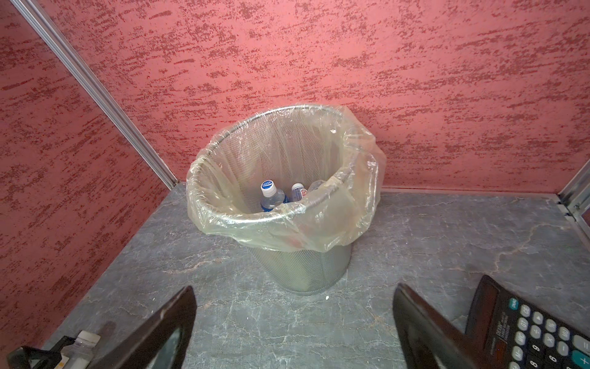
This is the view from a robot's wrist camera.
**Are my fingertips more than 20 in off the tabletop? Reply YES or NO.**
NO

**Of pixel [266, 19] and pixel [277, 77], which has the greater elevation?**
It's pixel [266, 19].

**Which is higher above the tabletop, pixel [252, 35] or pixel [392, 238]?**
Pixel [252, 35] is higher.

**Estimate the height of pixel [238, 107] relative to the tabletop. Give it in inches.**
It's 10 in up.

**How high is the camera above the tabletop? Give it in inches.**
It's 18 in up.

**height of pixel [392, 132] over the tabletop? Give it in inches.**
It's 6 in up.

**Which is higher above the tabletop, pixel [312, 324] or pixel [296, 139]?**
Pixel [296, 139] is higher.

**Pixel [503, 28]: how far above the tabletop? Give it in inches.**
Its height is 13 in.

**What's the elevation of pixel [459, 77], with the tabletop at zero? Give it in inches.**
Its height is 10 in.

